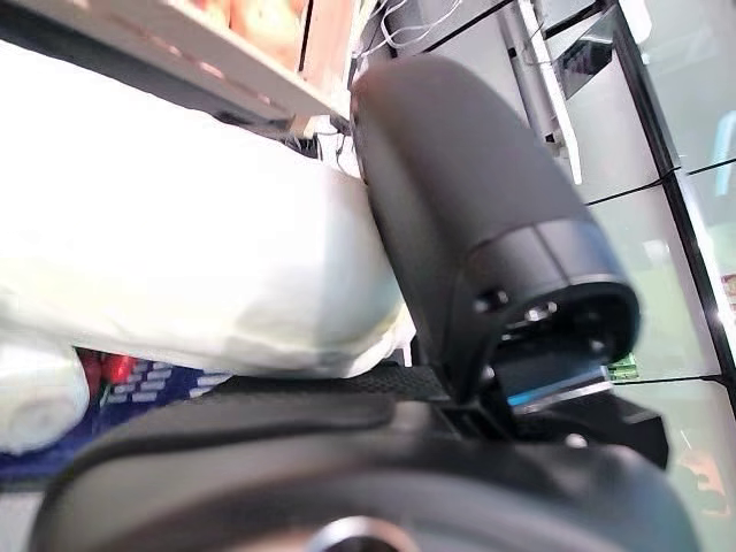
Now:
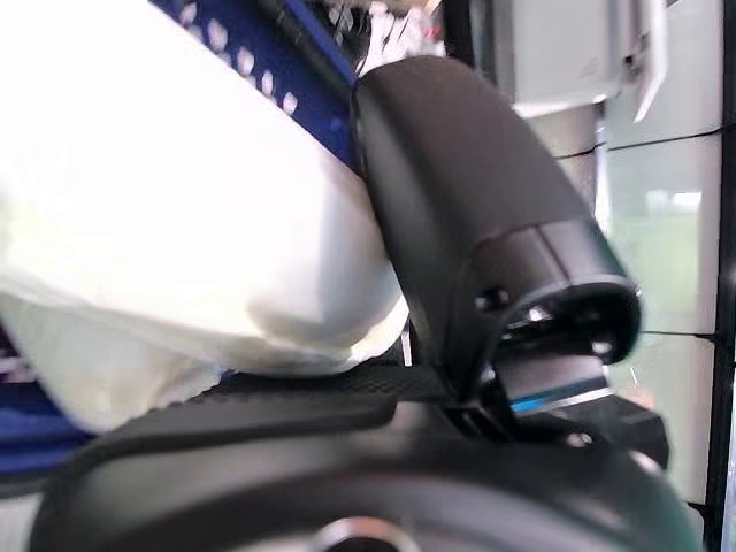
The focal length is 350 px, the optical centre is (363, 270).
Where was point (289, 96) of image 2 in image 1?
hidden
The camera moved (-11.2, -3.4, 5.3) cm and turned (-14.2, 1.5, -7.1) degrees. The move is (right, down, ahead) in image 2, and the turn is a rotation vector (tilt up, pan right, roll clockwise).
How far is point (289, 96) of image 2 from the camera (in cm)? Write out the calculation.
Match in image 1: hidden, so can't triangulate
Depth by eye ≈ 31.4 cm
